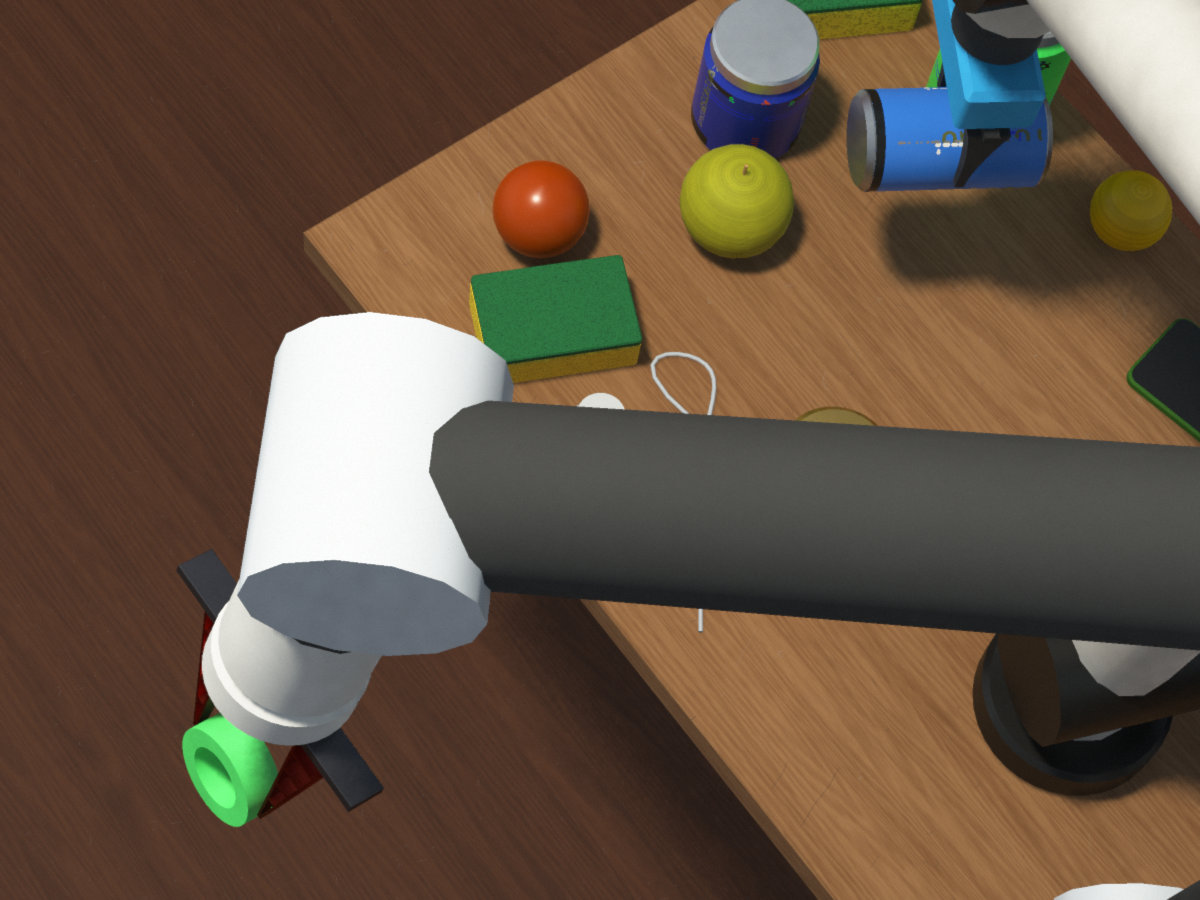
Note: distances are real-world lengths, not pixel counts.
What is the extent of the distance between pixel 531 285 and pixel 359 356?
744 millimetres

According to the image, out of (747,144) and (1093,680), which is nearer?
(1093,680)

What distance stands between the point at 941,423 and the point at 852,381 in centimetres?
6.7

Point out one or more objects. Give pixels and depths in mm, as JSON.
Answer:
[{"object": "ball", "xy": [1131, 210], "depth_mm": 1719}]

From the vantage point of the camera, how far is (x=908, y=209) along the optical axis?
1.765m

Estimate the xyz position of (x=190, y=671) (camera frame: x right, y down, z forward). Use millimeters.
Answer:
(-407, 220, 2463)

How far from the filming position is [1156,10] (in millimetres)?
1254

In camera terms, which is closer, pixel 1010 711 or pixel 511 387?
pixel 511 387

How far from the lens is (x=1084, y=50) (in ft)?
4.227

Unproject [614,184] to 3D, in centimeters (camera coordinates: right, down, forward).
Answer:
(1.0, -18.8, 175.2)

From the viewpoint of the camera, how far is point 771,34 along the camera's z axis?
66.71 inches

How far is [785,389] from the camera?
169.4 centimetres

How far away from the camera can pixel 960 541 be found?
2.867ft

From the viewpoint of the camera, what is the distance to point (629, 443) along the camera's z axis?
2.984ft

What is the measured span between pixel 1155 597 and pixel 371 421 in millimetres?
291

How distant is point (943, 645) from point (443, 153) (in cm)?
49.3

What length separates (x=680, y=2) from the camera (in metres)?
2.861

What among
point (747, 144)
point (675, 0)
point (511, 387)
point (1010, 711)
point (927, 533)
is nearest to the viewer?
point (927, 533)
